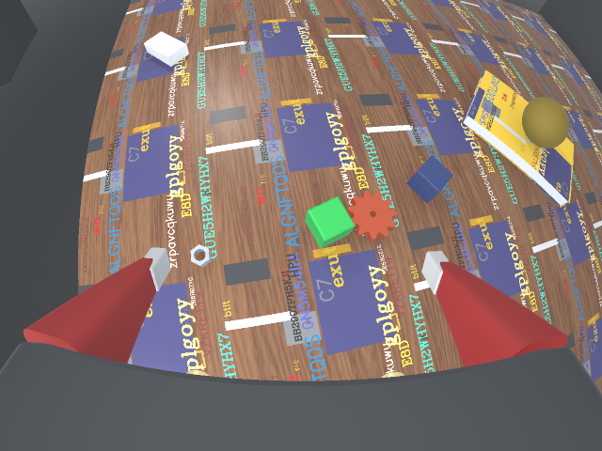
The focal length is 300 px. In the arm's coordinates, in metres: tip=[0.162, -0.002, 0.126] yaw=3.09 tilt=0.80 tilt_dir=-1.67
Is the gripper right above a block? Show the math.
Block: at (329, 222)
Where the gripper would land if lowered vertically: (287, 296)
Offset right in the image ≈ 0.032 m
Offset up in the image ≈ 0.057 m
Image right, in the arm's axes = (cos(yaw), sin(yaw)) = (cos(3.09), sin(3.09)) = (-0.999, 0.052)
Image up, in the arm's axes = (-sin(yaw), cos(yaw)) = (-0.052, -0.999)
Move = offset right × image right + offset up × image up = 0.032 × (-0.999, 0.052) + 0.057 × (-0.052, -0.999) = (-0.035, -0.055) m
Goal = tip + move = (0.162, -0.002) + (-0.035, -0.055) = (0.127, -0.057) m
Distance to move = √((-0.035)² + (-0.055)²) = 0.065 m
Lined up (within 0.02 m)? 0.065 ≥ 0.02, so no
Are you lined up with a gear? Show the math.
Gear: at (376, 219)
Where the gripper would land if lowered vertically: (287, 296)
Offset right in the image ≈ 0.078 m
Offset up in the image ≈ 0.067 m
Image right, in the arm's axes = (cos(yaw), sin(yaw)) = (cos(3.09), sin(3.09)) = (-0.999, 0.052)
Image up, in the arm's axes = (-sin(yaw), cos(yaw)) = (-0.052, -0.999)
Move = offset right × image right + offset up × image up = 0.078 × (-0.999, 0.052) + 0.067 × (-0.052, -0.999) = (-0.081, -0.063) m
Goal = tip + move = (0.162, -0.002) + (-0.081, -0.063) = (0.081, -0.065) m
Distance to move = √((-0.081)² + (-0.063)²) = 0.103 m
Lined up (within 0.02 m)? 0.103 ≥ 0.02, so no
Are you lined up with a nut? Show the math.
Nut: at (197, 252)
Where the gripper would land if lowered vertically: (287, 296)
Offset right in the image ≈ -0.079 m
Offset up in the image ≈ 0.035 m
Image right, in the arm's axes = (cos(yaw), sin(yaw)) = (cos(3.09), sin(3.09)) = (-0.999, 0.052)
Image up, in the arm's axes = (-sin(yaw), cos(yaw)) = (-0.052, -0.999)
Move = offset right × image right + offset up × image up = -0.079 × (-0.999, 0.052) + 0.035 × (-0.052, -0.999) = (0.077, -0.039) m
Goal = tip + move = (0.162, -0.002) + (0.077, -0.039) = (0.239, -0.041) m
Distance to move = √(0.077² + (-0.039)²) = 0.086 m
Lined up (within 0.02 m)? 0.086 ≥ 0.02, so no
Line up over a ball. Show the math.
Ball: at (546, 122)
Where the gripper would land if lowered vertically: (287, 296)
Offset right in the image ≈ 0.292 m
Offset up in the image ≈ 0.174 m
Image right, in the arm's axes = (cos(yaw), sin(yaw)) = (cos(3.09), sin(3.09)) = (-0.999, 0.052)
Image up, in the arm's axes = (-sin(yaw), cos(yaw)) = (-0.052, -0.999)
Move = offset right × image right + offset up × image up = 0.292 × (-0.999, 0.052) + 0.174 × (-0.052, -0.999) = (-0.301, -0.159) m
Goal = tip + move = (0.162, -0.002) + (-0.301, -0.159) = (-0.139, -0.161) m
Distance to move = √((-0.301)² + (-0.159)²) = 0.340 m
Lined up before the move (within 0.02 m)? 0.340 ≥ 0.02, so no
